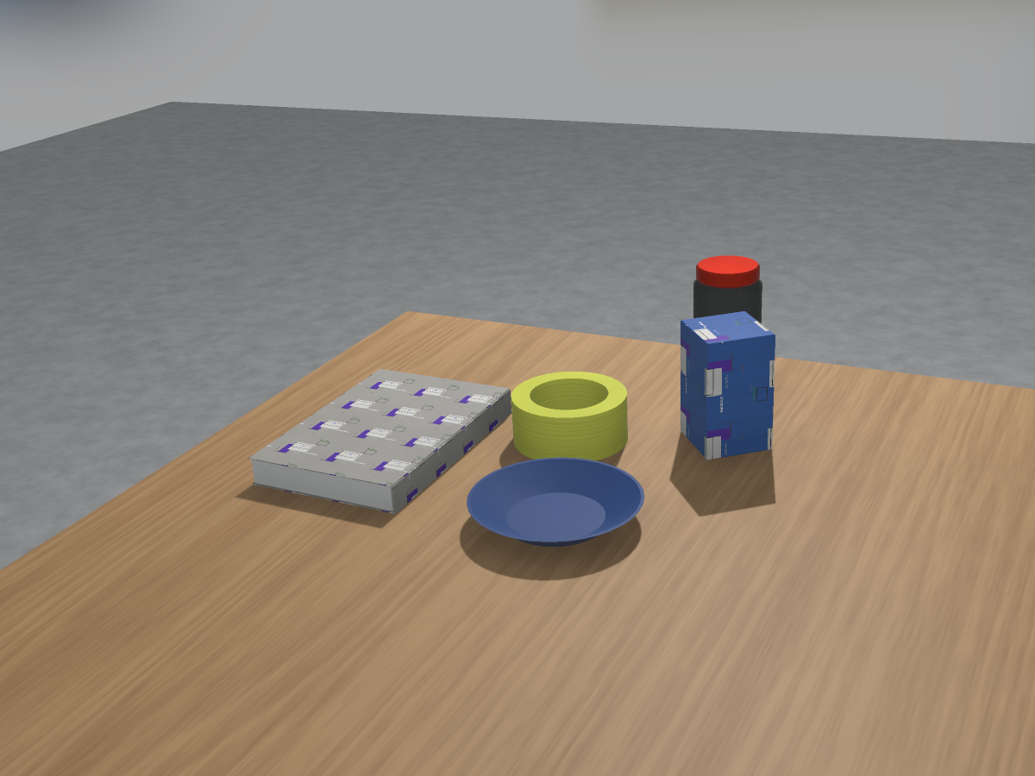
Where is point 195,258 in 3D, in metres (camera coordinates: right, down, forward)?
(-1.096, -0.442, 4.390)

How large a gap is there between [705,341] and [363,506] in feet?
1.118

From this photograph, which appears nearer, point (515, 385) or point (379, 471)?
point (379, 471)

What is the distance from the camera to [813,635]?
0.936 metres

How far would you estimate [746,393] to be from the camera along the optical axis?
1.186m

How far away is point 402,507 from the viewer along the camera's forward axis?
3.767 ft

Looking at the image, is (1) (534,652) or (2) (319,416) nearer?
(1) (534,652)

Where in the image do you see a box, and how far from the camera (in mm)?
[727, 384], 1178 mm

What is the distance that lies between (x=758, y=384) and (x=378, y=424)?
36.4 centimetres

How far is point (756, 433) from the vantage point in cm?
120.5

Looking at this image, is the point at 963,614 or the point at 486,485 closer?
the point at 963,614

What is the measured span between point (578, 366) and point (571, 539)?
0.421m

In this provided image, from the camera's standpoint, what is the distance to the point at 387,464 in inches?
45.96

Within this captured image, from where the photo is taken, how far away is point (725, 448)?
1203 mm

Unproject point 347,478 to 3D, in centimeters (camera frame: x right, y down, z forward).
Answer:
(-15.2, 8.1, 115.1)

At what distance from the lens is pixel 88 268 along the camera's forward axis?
4343mm

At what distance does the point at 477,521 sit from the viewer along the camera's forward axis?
3.520ft

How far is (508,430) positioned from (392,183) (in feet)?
13.299

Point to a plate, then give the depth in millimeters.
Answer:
(555, 500), 1138 millimeters
